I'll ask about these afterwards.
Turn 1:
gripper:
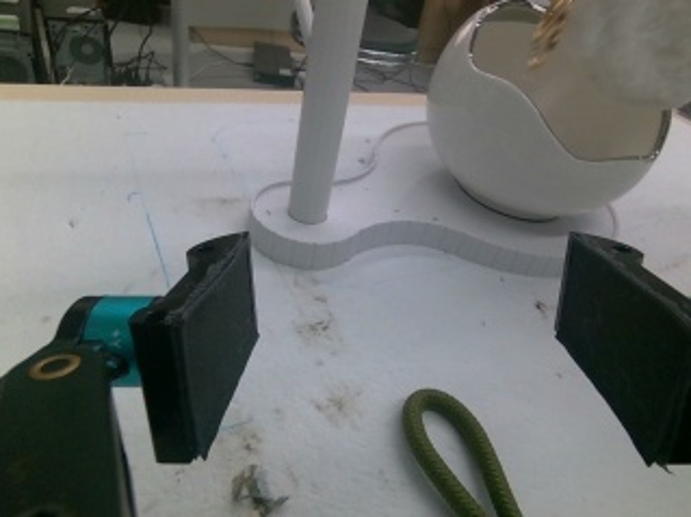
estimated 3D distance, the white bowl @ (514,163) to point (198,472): 20.1 cm
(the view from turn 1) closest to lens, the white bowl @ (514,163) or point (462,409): Point (462,409)
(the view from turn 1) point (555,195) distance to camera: 24.6 cm
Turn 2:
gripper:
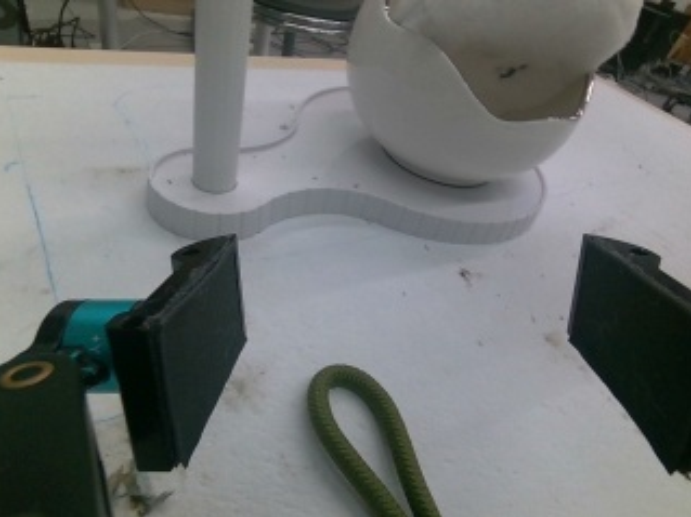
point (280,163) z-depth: 25.5 cm
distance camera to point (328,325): 19.2 cm
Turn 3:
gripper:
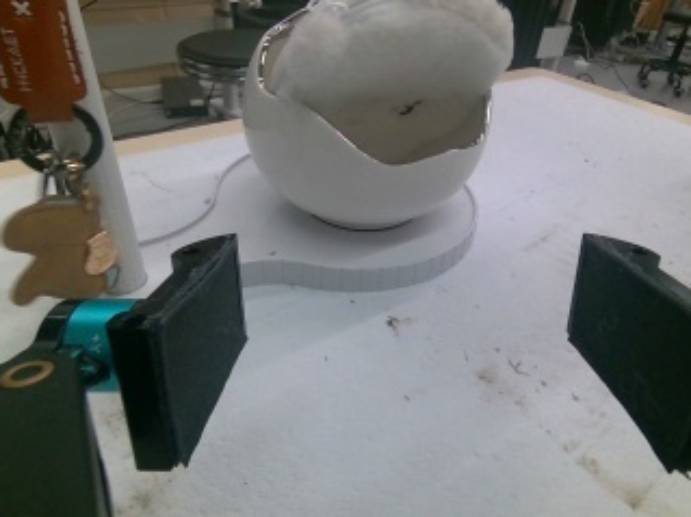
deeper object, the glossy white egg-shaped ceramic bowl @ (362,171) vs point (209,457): The glossy white egg-shaped ceramic bowl @ (362,171)
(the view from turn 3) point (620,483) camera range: 17.1 cm
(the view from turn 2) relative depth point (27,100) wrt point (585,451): 9.6 cm
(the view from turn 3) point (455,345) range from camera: 22.5 cm
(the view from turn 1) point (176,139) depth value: 30.6 cm
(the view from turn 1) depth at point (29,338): 17.3 cm
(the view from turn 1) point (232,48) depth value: 242.1 cm
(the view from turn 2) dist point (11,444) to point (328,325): 14.2 cm
